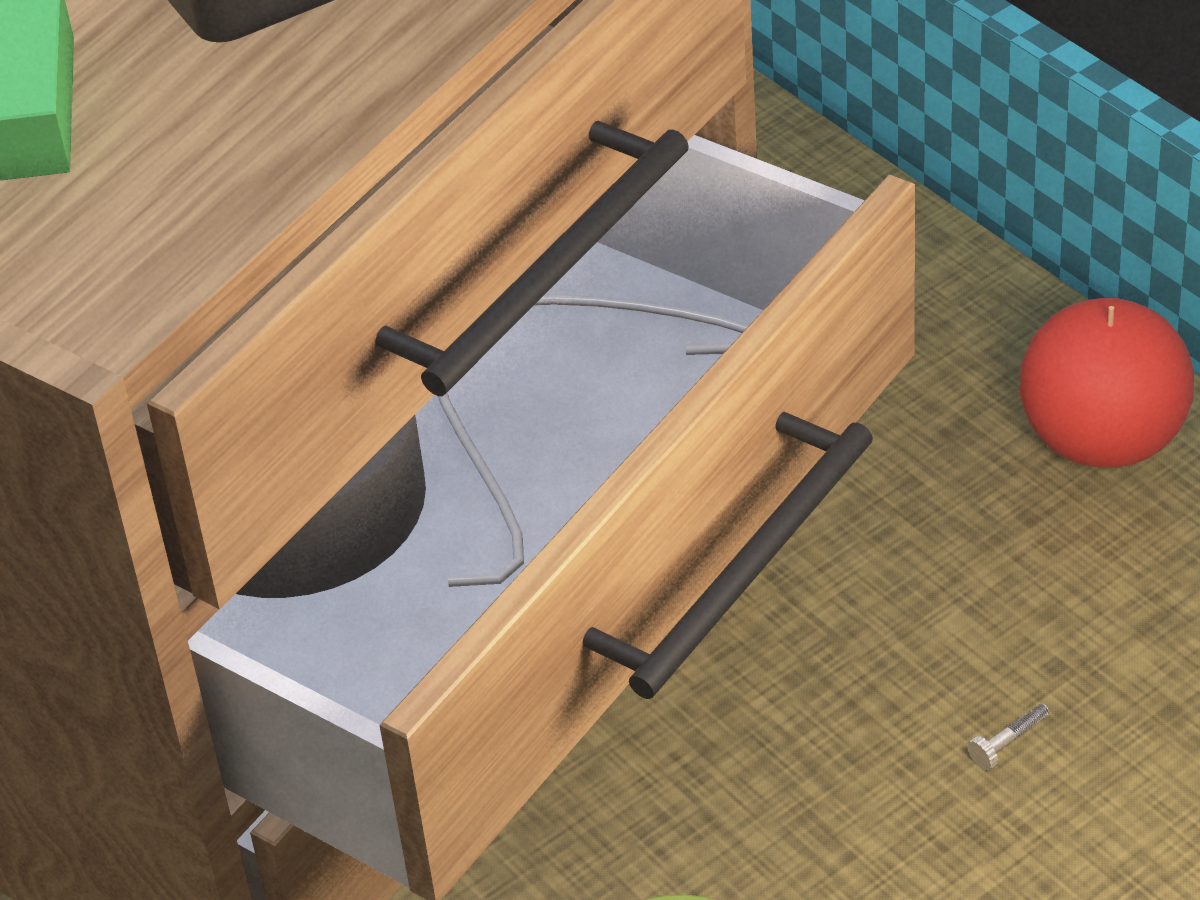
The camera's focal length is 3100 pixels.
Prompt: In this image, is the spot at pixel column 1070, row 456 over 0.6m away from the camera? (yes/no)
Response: Yes

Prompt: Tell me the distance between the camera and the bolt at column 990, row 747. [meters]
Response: 1.29

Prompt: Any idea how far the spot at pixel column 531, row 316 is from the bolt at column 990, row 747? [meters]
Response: 0.27

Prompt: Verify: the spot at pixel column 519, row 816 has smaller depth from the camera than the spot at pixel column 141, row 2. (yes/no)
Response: No

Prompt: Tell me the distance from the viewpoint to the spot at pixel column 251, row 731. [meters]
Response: 1.11

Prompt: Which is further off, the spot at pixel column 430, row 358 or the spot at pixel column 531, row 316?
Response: spot at pixel column 531, row 316

